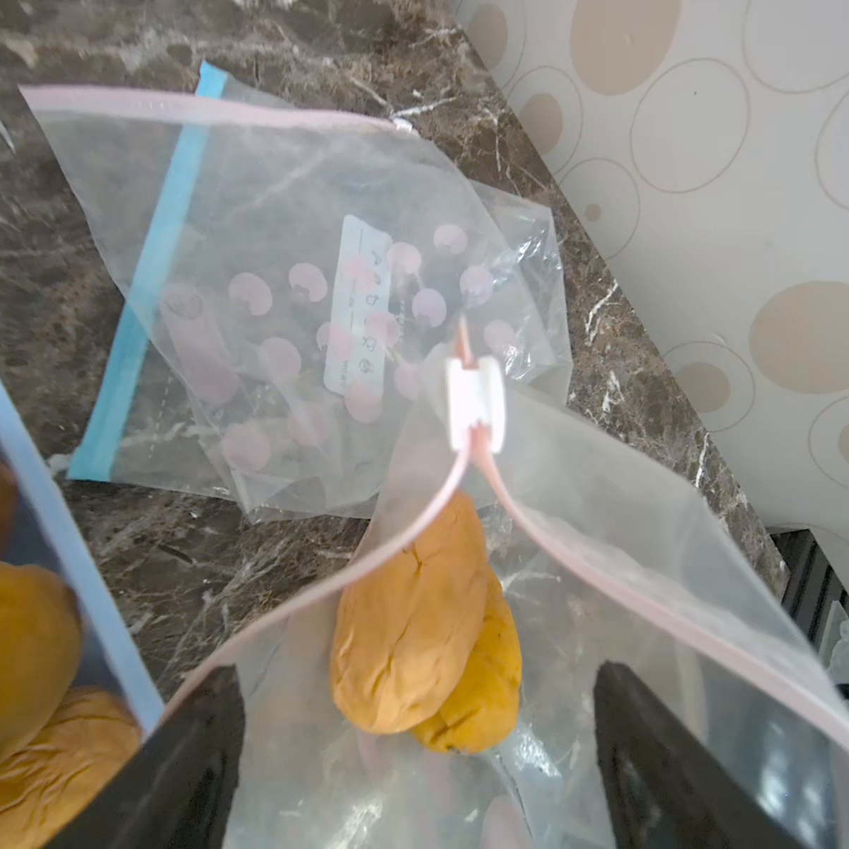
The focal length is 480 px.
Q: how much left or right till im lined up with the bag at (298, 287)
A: Left: 7.4 cm
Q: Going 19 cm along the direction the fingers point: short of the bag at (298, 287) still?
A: Yes
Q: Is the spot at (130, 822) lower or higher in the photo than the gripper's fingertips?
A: Lower
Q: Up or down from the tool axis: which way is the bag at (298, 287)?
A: Up
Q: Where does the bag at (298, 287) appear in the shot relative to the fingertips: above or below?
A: Above
